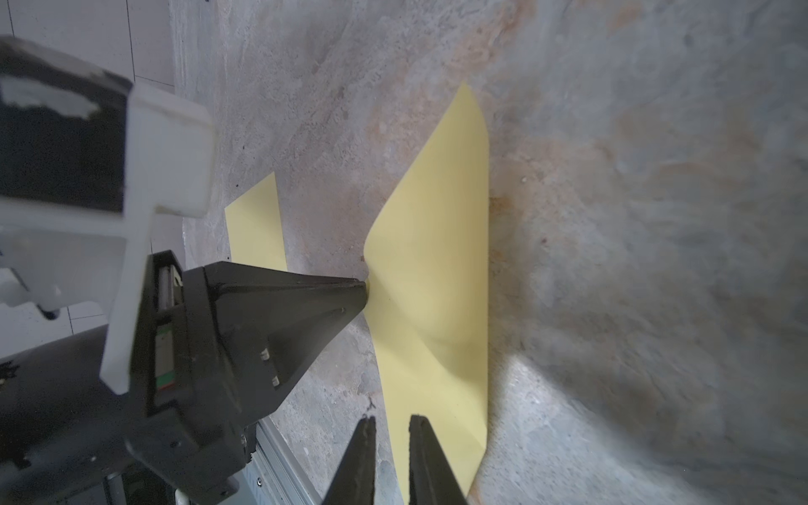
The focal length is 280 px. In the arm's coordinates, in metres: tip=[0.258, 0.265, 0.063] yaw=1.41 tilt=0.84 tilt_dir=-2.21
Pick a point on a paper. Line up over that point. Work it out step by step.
Paper: at (450, 383)
Going straight down, the gripper lands at: (470, 375)
Offset right in the picture ≈ -0.011 m
Offset up in the picture ≈ -0.008 m
Picture right, in the arm's axes = (cos(yaw), sin(yaw)) = (cos(1.41), sin(1.41)) = (0.160, 0.987)
Picture up, in the arm's axes = (-sin(yaw), cos(yaw)) = (-0.987, 0.160)
Move = offset right × picture right + offset up × picture up = -0.011 × (0.160, 0.987) + (-0.008) × (-0.987, 0.160) = (0.006, -0.012) m
Goal = tip + move = (0.258, 0.265) + (0.006, -0.012) = (0.264, 0.253) m
Distance to move = √(0.006² + (-0.012)²) = 0.013 m
Lined up before moving (within 0.02 m)? 0.013 < 0.02, so yes
